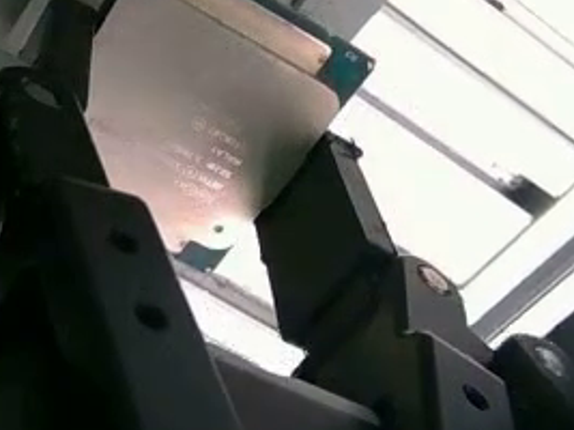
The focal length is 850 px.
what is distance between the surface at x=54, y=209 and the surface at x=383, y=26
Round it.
6 inches
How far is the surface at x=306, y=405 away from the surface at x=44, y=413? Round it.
1 inch
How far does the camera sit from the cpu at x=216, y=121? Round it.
6 inches
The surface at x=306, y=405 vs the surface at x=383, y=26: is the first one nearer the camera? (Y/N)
Y
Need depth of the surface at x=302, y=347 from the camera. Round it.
5 inches
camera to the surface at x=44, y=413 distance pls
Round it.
3 inches
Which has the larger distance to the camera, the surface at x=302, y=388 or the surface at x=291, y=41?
The surface at x=291, y=41
